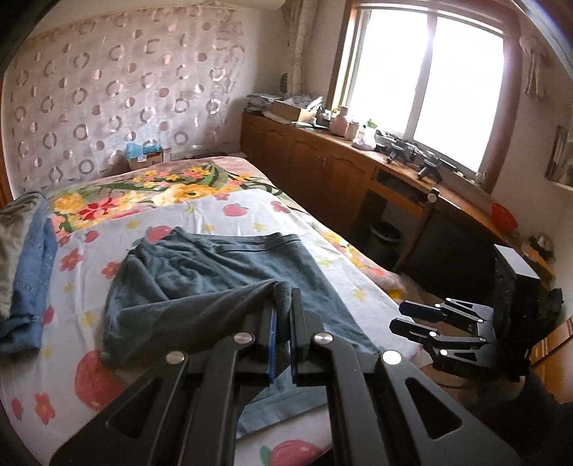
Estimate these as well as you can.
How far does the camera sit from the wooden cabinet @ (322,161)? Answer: about 4.8 ft
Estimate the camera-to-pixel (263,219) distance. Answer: about 1.4 ft
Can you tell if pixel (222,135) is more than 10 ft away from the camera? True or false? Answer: false
